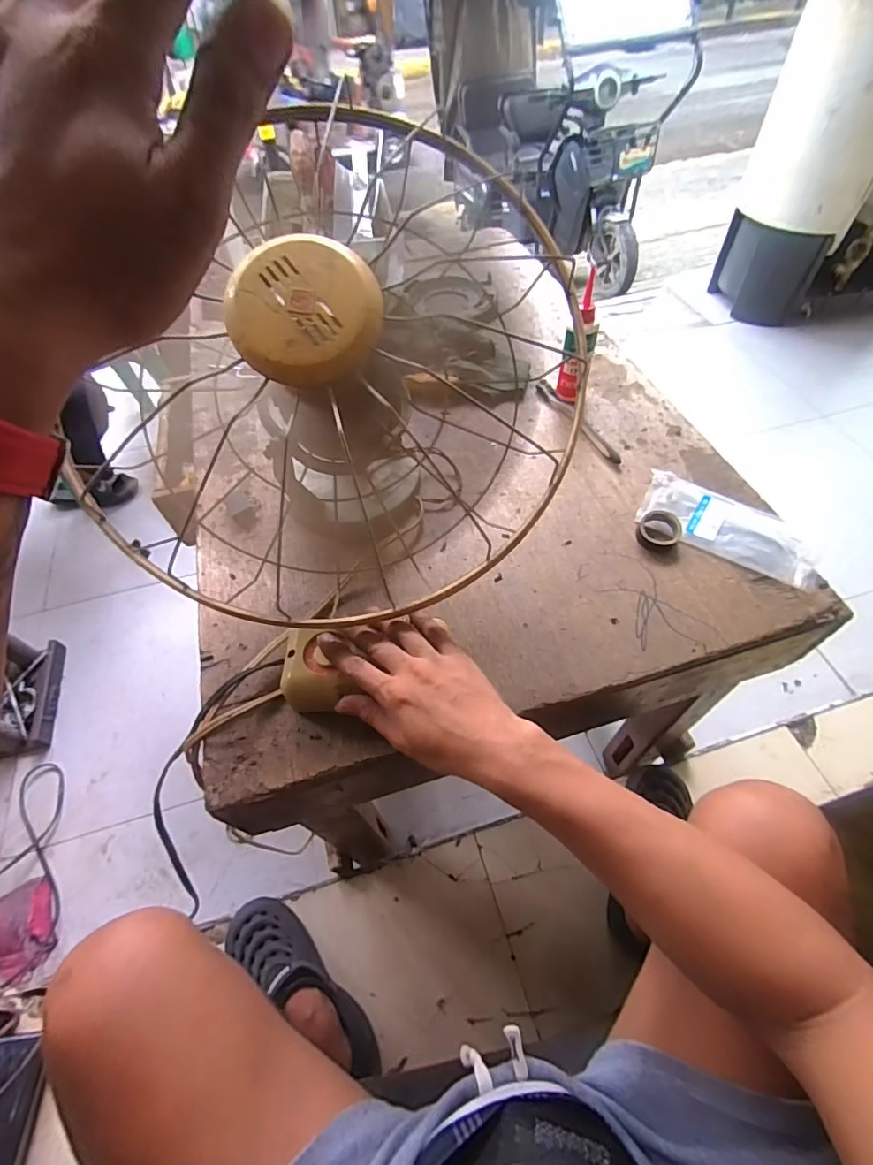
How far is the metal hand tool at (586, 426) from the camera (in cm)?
66.3
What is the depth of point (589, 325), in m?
0.61
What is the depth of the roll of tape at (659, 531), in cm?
54.3
